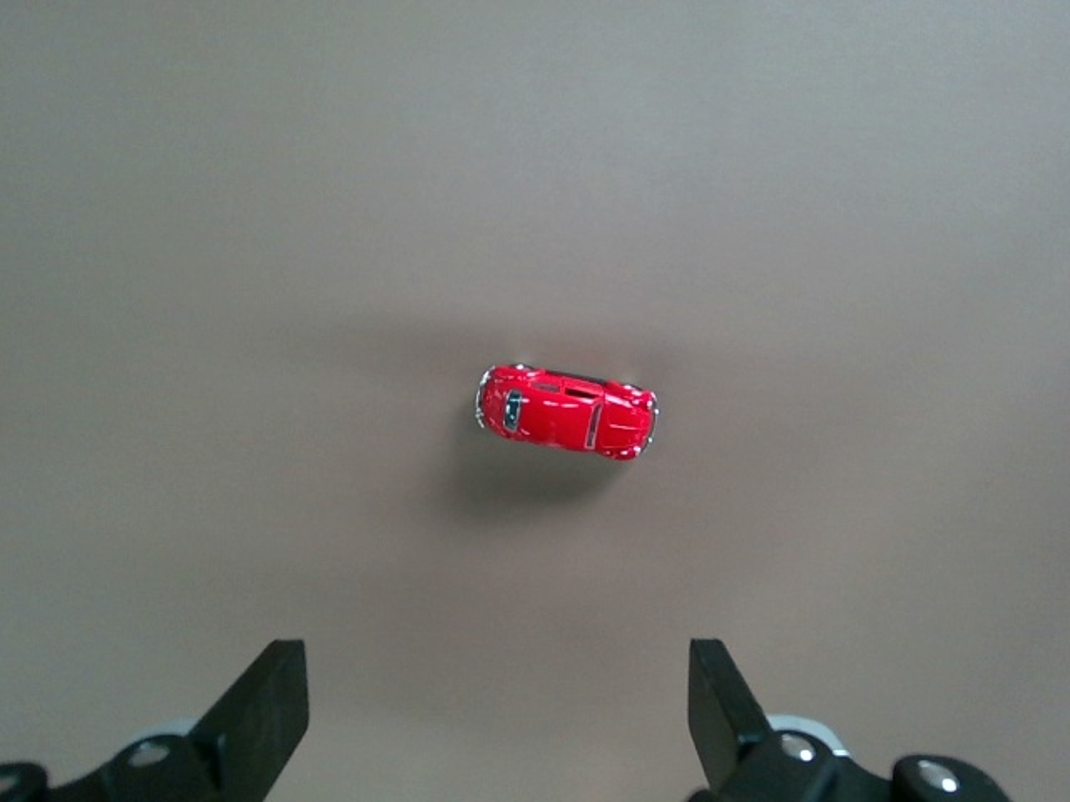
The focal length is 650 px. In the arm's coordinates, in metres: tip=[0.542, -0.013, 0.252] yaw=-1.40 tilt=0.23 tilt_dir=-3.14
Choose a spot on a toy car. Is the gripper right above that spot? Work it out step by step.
Toy car: pixel (532, 405)
Spot straight below the gripper: (535, 398)
Gap right in the image ≈ -0.002 m
Gap up in the image ≈ -0.004 m
Image right, in the arm's axes = (cos(yaw), sin(yaw)) = (cos(-1.40), sin(-1.40)) = (0.170, -0.985)
Image up, in the arm's axes = (-sin(yaw), cos(yaw)) = (0.985, 0.170)
Move = gap right × image right + gap up × image up = -0.002 × (0.170, -0.985) + (-0.004) × (0.985, 0.170) = (-0.004, 0.001) m
Goal = tip + move = (0.542, -0.013) + (-0.004, 0.001) = (0.538, -0.012) m
Distance to move = √((-0.004)² + 0.001²) = 0.004 m
Lined up (within 0.02 m)? 0.004 < 0.02, so yes
